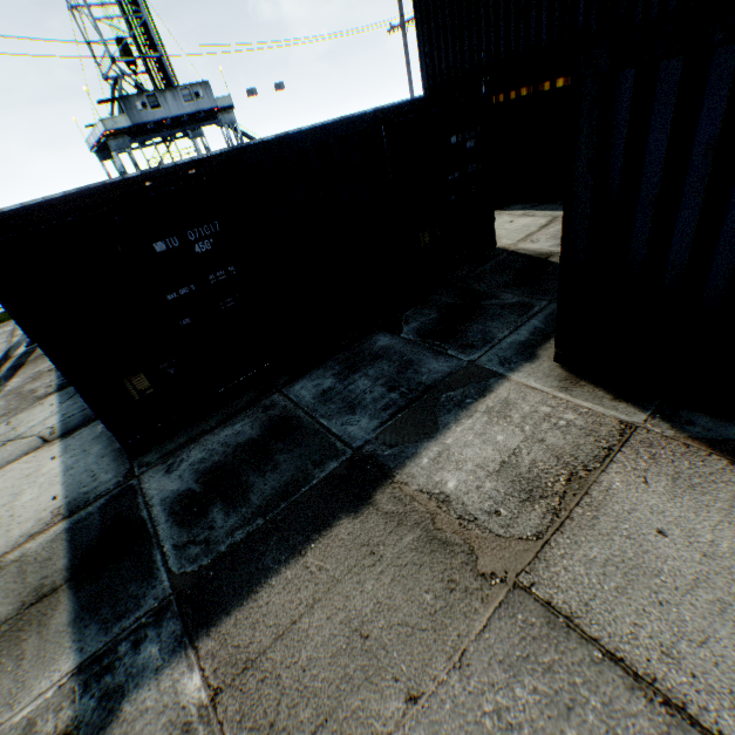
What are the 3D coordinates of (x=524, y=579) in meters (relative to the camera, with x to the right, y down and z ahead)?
(1.14, 1.54, 2.72)

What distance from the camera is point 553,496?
3.20m

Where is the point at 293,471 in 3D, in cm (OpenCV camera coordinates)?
(-81, 115, 410)

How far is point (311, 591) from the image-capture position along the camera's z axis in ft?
9.81

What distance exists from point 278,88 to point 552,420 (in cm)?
3977

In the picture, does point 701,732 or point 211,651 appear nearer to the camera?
point 701,732

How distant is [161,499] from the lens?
4.20 m

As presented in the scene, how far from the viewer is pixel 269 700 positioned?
2.46 m

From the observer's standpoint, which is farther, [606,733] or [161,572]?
[161,572]

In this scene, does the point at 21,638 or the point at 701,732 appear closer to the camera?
the point at 701,732

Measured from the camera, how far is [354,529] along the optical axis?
3360 millimetres

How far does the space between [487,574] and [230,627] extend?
2018 mm

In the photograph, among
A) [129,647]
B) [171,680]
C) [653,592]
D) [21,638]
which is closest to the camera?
[653,592]

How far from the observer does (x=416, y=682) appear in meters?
2.37

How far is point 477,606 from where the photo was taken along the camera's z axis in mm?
2644

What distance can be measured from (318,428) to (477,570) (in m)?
2.41

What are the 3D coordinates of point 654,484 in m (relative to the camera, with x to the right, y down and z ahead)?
(2.36, 0.96, 3.09)

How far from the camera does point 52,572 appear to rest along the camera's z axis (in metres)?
3.71

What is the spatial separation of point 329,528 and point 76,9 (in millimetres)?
47607

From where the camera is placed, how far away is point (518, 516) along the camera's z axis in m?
3.12

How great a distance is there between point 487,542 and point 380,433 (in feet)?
5.44

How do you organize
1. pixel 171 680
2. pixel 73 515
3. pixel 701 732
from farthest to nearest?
pixel 73 515 → pixel 171 680 → pixel 701 732

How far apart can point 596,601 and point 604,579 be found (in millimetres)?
177
